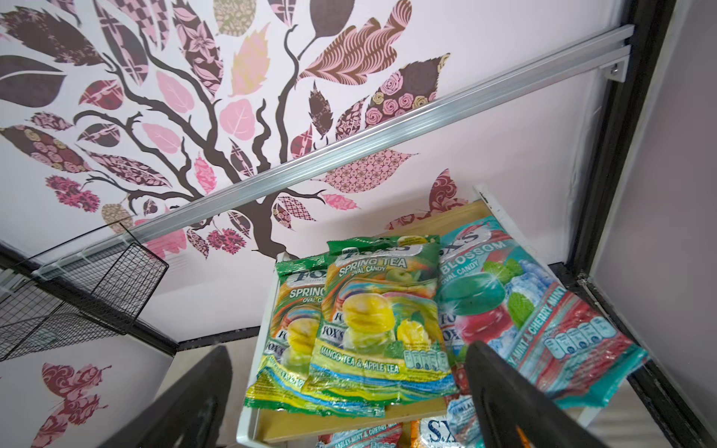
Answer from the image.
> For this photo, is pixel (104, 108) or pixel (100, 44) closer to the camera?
pixel (100, 44)
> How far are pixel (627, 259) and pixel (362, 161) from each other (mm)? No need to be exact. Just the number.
489
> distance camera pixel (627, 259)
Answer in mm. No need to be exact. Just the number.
437
